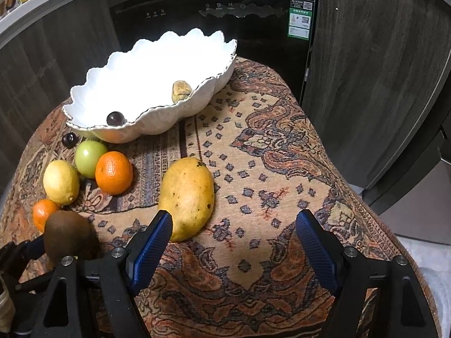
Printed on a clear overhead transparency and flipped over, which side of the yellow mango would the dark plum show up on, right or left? Right
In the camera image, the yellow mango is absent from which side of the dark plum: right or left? Left
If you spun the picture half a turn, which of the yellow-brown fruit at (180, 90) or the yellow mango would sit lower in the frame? The yellow-brown fruit
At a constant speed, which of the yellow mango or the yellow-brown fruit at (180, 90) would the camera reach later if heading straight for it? The yellow-brown fruit
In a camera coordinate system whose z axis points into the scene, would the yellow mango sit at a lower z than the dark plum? Yes
